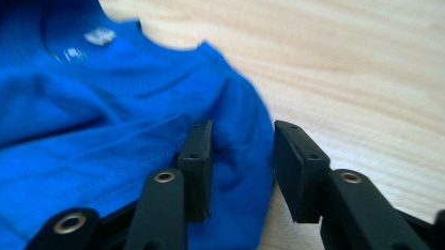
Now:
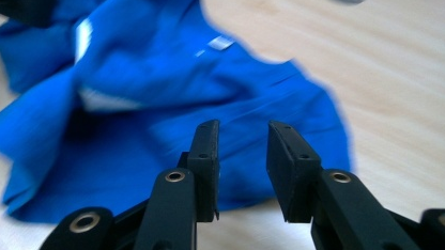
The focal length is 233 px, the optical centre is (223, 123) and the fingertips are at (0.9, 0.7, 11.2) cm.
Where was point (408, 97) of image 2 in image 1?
[372, 46]
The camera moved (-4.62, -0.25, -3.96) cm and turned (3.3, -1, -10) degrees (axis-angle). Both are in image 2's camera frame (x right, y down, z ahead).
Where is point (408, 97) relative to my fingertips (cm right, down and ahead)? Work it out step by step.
Match in image 1: (372, 46)
Lens distortion: small
Without the rotation = (372, 46) rotated by (-3.3, 1, 10) degrees = (386, 87)
Disparity in x = 386 − 408 = -22 px
Pixels from centre = 386 − 223 = 163 px
Depth = (focal length × move right − pixels from centre × move ahead) ÷ disparity = (233 × (-4.62) − 163 × (-3.96)) ÷ (-22) = (-1076.46 − (-645.48)) ÷ (-22) = -430.98 ÷ (-22) = 19.6 cm
Right of the camera ≈ 15.7 cm
Down from the camera ≈ -2.2 cm
Offset = (right, down, depth) − fingertips = (15.7, -2.2, 19.6) − (0.9, 0.7, 11.2) = (14.8, -2.9, 8.4) cm
Is that point where the fingertips would close? no
